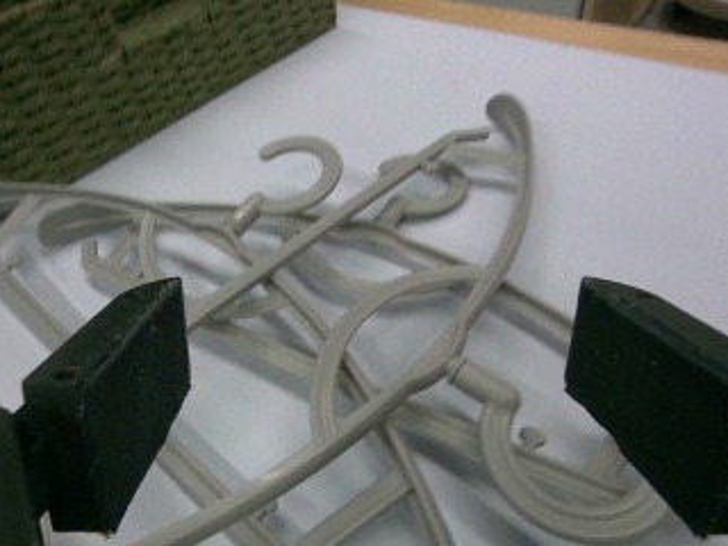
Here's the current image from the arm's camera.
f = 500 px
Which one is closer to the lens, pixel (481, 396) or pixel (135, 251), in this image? Pixel (481, 396) is nearer the lens.
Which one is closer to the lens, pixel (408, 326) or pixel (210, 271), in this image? Pixel (408, 326) is nearer the lens.
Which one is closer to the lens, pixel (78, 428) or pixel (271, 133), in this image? Pixel (78, 428) is nearer the lens.
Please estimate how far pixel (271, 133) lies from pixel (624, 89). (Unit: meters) Around 0.269 meters.
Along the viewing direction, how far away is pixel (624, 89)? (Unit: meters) The depth is 0.377 meters.
